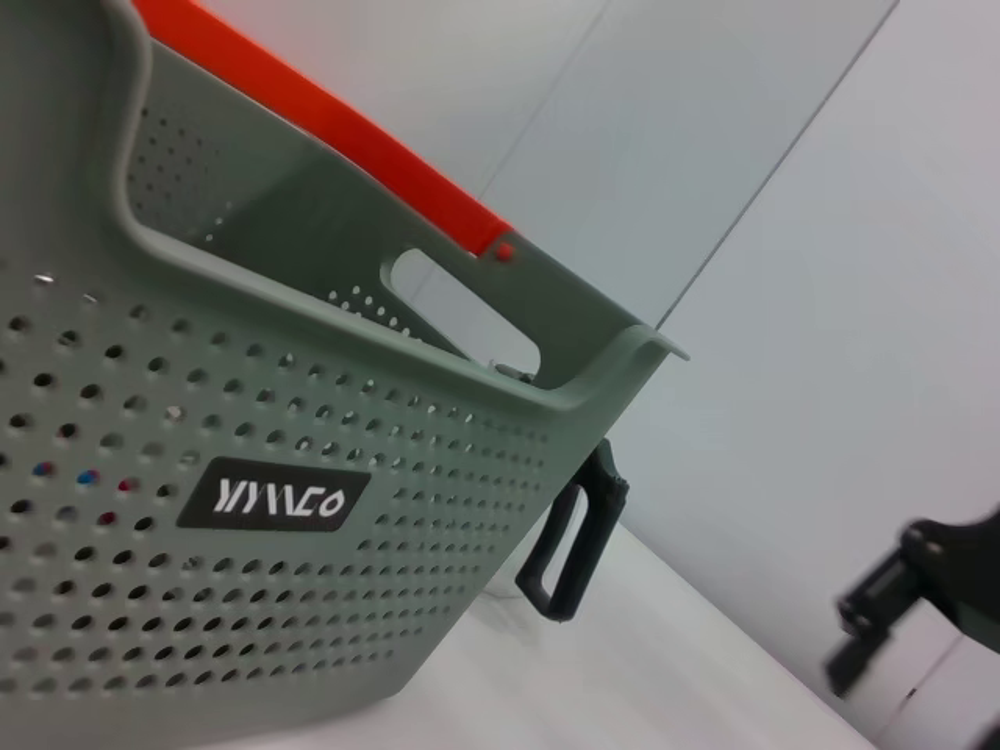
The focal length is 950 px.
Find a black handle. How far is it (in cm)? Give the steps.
Pixel: (599, 480)
Endpoints: (538, 610), (612, 461)
Apparent span = √((612 − 538)² + (610 − 461)²) = 166 px
Physical span ≈ 9.6 cm
Depth = focal length × physical span / apparent span = 950 × 9.6 / 166 = 54.9 cm
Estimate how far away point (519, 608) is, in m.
0.59
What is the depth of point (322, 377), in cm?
23.6
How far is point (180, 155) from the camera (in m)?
0.45
